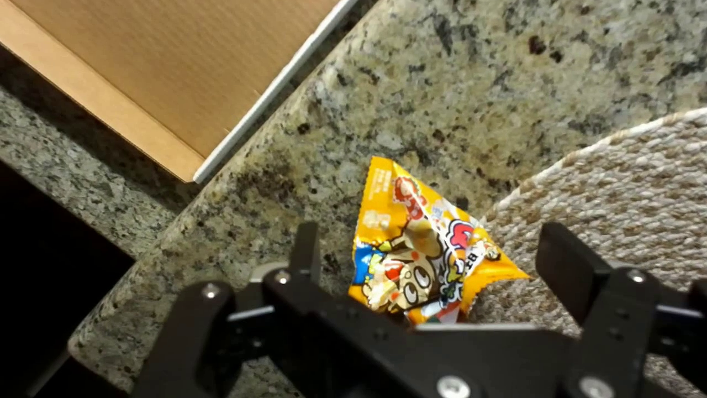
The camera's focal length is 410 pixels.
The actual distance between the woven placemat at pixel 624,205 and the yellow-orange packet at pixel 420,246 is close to 0.12 metres.
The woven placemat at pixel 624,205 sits 0.23 metres from the camera.
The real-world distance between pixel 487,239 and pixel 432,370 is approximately 0.16 metres.
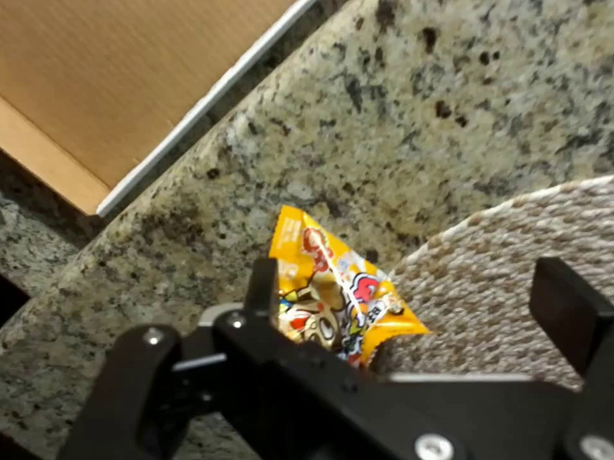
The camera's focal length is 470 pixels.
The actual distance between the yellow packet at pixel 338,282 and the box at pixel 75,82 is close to 0.26 metres.
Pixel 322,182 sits 0.26 metres from the camera.
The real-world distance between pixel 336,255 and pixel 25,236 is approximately 0.31 metres.
